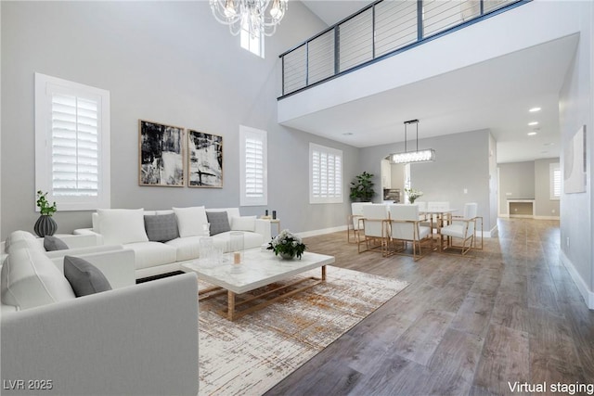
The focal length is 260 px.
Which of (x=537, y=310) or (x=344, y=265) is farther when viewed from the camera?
(x=344, y=265)

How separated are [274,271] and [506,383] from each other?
68.3 inches

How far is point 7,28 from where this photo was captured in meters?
2.93

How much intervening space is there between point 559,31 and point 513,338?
3.28 metres

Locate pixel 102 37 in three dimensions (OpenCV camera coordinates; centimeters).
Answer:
(-273, -225, 363)

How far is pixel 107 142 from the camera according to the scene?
11.9 ft

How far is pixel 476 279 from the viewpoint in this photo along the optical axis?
329 centimetres

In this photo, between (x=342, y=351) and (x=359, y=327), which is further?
(x=359, y=327)

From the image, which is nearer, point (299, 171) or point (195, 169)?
point (195, 169)

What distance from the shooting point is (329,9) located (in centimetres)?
725

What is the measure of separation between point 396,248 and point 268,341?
4.03 meters

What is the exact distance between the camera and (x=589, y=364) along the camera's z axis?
161 cm

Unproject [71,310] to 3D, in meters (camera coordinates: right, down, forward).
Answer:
(-0.74, 0.37, 0.85)

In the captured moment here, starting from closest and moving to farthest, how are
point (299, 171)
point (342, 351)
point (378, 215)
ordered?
point (342, 351) → point (378, 215) → point (299, 171)

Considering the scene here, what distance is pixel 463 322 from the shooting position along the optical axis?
2174 millimetres

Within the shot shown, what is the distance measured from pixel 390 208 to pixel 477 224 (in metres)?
3.75

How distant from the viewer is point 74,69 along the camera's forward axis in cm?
340

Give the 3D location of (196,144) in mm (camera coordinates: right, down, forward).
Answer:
(-1784, -954, 4590)

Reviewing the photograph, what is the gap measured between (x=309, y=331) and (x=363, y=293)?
989 mm

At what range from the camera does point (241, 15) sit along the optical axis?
3.21 metres

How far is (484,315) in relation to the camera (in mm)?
2287

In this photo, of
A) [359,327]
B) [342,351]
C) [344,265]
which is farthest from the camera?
[344,265]

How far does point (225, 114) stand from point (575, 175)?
17.2 feet
